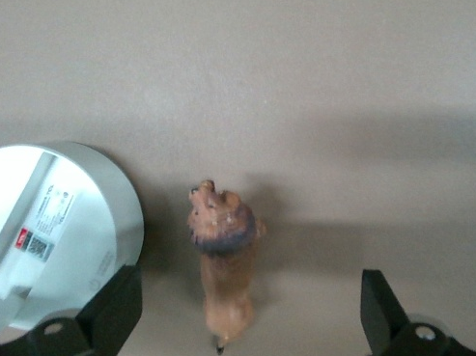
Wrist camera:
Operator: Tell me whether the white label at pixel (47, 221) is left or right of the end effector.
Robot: left
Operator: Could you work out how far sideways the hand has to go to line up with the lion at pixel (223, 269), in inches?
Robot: 0.6 in left
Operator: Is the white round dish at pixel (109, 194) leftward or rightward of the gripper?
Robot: left
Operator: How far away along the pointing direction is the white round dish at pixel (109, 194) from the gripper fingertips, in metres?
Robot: 0.066 m
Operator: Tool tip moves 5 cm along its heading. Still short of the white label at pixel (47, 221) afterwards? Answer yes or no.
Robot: yes
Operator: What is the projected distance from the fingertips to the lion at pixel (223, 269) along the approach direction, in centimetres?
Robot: 2.6 cm
